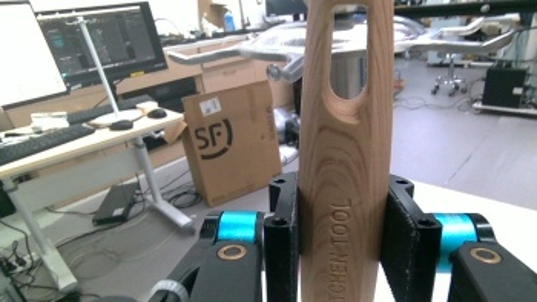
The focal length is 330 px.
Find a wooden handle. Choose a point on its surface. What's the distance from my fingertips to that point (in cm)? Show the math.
Where the fingertips would meet: pixel (333, 205), depth ≈ 11.4 cm
Wooden handle: pixel (344, 149), depth ≈ 8.6 cm
Forward = object depth - fingertip depth = 8.6 - 11.4 = -2.8 cm
Right of the fingertips ≈ 0.0 cm
Down from the fingertips ≈ -1.6 cm
Straight-line distance = √(forward² + right² + down²) = √((-2.8)² + 0.0² + (-1.6)²) = 3.2 cm
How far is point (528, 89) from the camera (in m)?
2.951
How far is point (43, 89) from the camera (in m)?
1.392
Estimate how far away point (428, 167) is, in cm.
228.6
